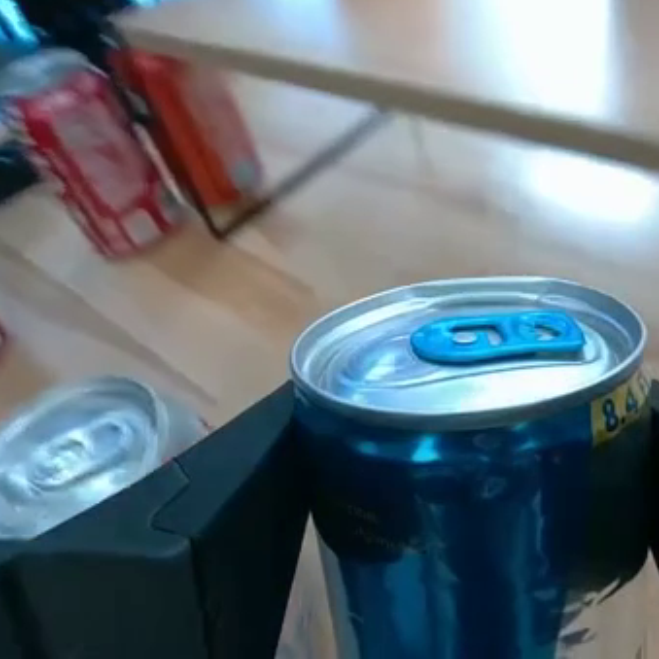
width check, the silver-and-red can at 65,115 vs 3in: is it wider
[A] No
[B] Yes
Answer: A
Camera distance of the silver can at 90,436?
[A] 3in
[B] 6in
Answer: B
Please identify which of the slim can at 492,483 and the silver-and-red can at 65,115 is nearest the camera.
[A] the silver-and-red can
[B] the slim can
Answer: B
